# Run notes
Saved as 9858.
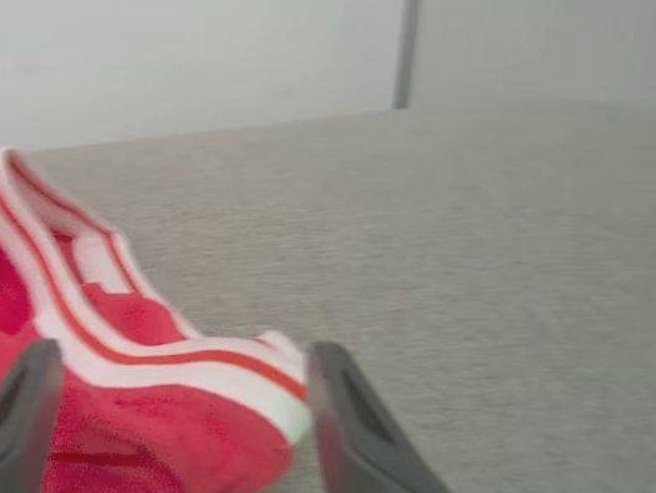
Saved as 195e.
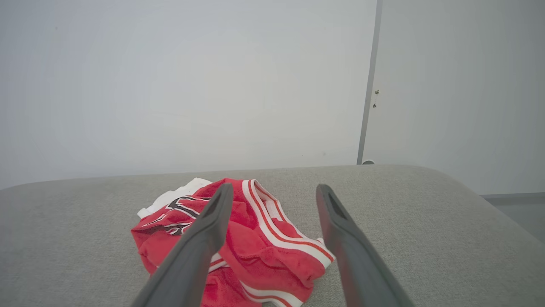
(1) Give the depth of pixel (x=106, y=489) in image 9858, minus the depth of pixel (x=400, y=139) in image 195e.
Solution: -51.6 cm
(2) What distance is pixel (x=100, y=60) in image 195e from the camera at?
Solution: 51.7 cm
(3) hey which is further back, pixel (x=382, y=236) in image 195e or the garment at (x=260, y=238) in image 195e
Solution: pixel (x=382, y=236) in image 195e
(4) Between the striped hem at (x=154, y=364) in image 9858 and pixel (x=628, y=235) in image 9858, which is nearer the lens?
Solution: the striped hem at (x=154, y=364) in image 9858
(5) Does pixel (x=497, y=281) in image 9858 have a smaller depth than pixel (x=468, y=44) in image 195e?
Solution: yes
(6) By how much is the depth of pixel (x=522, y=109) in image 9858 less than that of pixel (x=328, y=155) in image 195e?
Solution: 21.1 cm
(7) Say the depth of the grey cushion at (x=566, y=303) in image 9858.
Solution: 24.2 cm
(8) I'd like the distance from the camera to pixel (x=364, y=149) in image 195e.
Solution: 66.1 cm
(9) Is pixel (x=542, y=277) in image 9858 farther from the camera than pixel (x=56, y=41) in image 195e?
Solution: no
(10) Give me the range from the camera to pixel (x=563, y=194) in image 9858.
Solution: 31.4 cm
